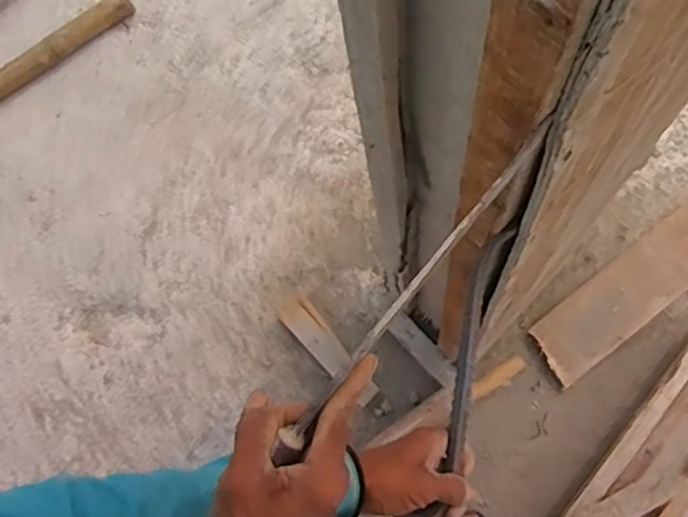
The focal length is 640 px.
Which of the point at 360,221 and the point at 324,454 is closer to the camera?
the point at 324,454

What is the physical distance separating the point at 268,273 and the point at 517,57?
1.290 meters

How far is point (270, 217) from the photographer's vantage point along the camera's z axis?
1668mm

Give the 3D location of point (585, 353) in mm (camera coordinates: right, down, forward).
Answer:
(551, 217, 1455)

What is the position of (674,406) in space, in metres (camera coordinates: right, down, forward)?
(0.695, 0.311, 1.341)

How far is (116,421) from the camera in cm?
159.7

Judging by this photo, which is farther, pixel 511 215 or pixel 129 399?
pixel 129 399

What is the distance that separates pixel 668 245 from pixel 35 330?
5.315ft

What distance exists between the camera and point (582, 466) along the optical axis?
1.413 m

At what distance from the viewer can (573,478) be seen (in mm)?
1403

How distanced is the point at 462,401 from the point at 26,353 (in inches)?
57.48

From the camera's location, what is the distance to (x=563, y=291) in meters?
1.498

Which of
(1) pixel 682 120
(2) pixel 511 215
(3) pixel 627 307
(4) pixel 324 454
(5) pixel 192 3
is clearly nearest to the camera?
(4) pixel 324 454

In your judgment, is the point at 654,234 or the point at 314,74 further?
the point at 314,74

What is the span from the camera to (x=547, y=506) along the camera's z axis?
139.9 cm

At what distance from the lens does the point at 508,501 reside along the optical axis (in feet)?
4.614

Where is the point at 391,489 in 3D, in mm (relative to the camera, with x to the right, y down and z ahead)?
(40, 193, 533)

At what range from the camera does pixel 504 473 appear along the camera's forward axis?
4.667 ft

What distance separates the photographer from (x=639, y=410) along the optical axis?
1359mm

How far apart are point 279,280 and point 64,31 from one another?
106.2 centimetres

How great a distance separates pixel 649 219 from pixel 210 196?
1112 mm

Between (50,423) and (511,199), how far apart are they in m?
1.485

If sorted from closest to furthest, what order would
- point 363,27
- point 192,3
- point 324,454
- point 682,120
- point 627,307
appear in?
1. point 324,454
2. point 363,27
3. point 627,307
4. point 682,120
5. point 192,3
